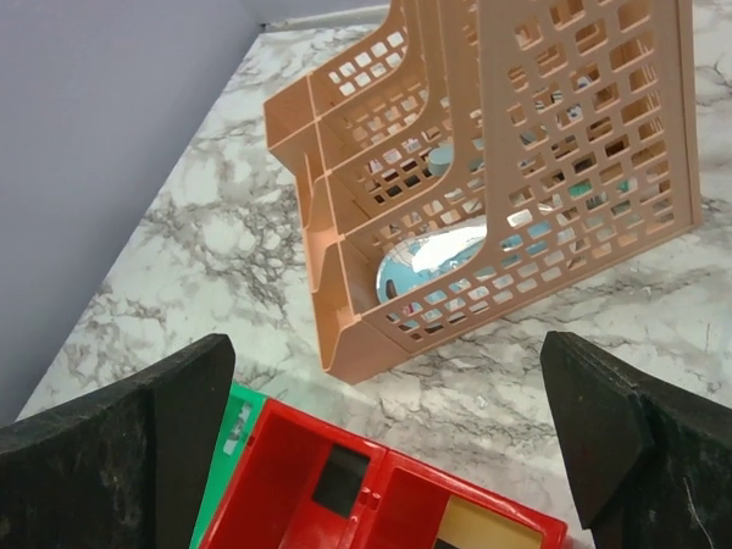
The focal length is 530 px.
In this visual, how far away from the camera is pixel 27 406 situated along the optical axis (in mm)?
750

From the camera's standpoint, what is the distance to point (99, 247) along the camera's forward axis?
815mm

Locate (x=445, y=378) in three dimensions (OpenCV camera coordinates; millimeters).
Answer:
(67, 86, 434)

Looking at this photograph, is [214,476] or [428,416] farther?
[214,476]

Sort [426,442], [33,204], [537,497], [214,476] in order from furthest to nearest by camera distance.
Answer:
[33,204]
[214,476]
[426,442]
[537,497]

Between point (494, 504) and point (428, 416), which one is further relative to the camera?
point (428, 416)

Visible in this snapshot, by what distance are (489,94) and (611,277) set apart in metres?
0.213

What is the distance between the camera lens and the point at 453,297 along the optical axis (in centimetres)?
39.4

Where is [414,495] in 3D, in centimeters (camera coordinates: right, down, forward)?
(3.3, 14.9, 35.2)

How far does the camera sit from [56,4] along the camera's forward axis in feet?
2.357

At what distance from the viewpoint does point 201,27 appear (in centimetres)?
86.3

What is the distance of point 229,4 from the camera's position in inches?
35.00

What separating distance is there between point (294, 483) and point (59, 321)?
20.77 inches

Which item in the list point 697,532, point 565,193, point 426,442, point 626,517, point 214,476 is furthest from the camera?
point 214,476

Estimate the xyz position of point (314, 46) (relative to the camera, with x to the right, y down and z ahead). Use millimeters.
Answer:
(-74, -333, 783)

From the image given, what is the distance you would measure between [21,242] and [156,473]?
76.6 cm

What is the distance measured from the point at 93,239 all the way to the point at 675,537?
85.9cm

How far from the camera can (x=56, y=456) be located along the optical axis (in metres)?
0.077

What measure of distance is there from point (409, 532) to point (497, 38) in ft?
1.012

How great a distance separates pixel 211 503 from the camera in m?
0.504

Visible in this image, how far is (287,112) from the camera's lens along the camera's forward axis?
0.607 meters

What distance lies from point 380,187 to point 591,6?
0.306 m

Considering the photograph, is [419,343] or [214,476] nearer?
[419,343]
